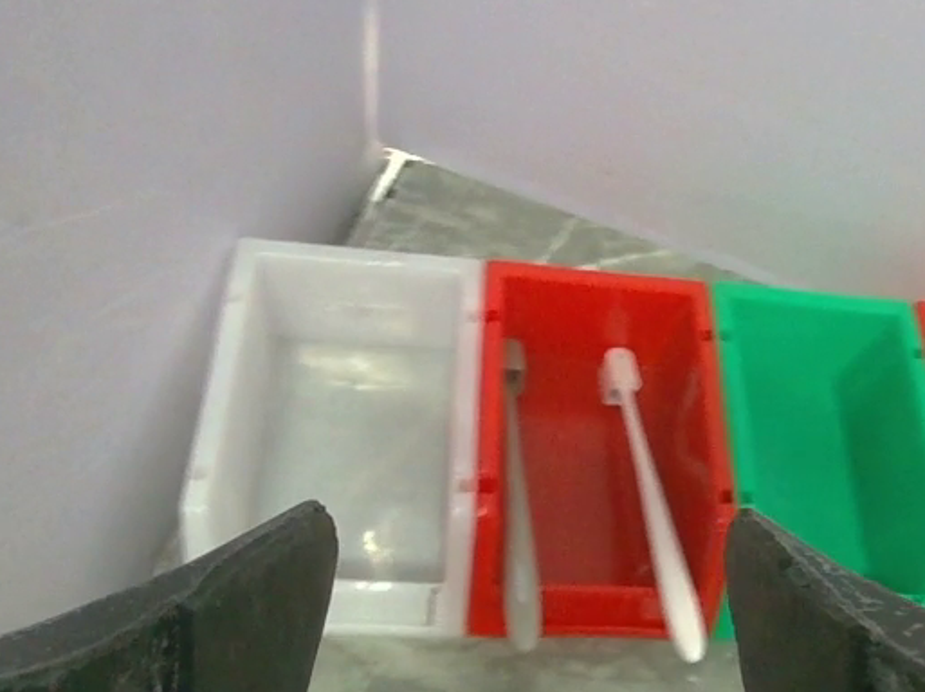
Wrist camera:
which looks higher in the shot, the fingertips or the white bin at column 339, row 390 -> The white bin at column 339, row 390.
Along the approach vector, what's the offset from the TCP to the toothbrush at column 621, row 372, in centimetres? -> 22.4 centimetres.
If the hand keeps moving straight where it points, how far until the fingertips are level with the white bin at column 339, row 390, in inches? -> 8.2 inches.
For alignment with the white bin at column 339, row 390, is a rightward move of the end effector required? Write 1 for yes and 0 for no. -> 0
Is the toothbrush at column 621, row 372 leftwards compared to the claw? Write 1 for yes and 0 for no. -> 0
